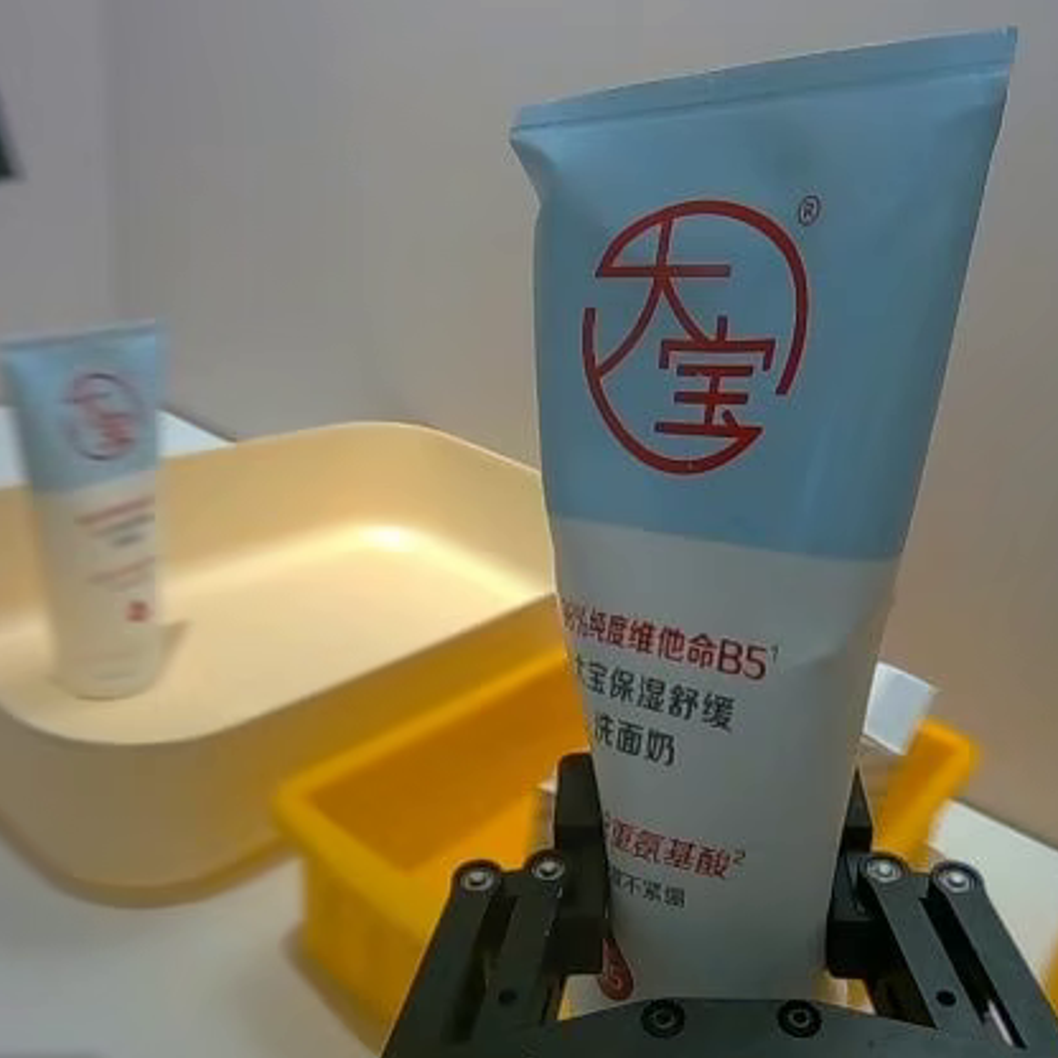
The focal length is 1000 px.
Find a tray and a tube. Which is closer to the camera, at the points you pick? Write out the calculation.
Tray: at (357, 568), depth: about 64.8 cm
Tube: at (754, 230), depth: about 13.2 cm
Comparison: 13.2 < 64.8
Closer to the camera: tube
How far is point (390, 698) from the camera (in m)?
0.416
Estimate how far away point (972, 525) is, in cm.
48.1
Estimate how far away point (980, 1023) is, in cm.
12.7
